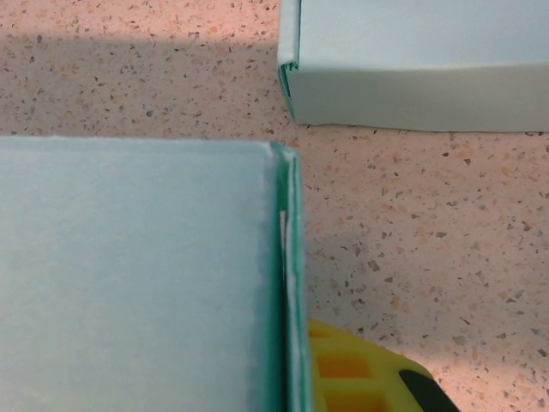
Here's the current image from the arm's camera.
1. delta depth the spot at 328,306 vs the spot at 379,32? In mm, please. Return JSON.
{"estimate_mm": 30}
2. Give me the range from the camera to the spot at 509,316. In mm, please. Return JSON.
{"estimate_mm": 121}
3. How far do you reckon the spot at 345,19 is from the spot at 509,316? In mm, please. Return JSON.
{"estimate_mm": 119}
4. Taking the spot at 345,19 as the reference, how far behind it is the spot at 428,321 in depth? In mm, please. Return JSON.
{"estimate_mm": 21}
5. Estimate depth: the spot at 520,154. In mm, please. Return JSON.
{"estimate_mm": 129}
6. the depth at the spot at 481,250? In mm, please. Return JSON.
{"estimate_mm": 126}
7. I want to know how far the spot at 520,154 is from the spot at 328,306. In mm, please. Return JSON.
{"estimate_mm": 95}
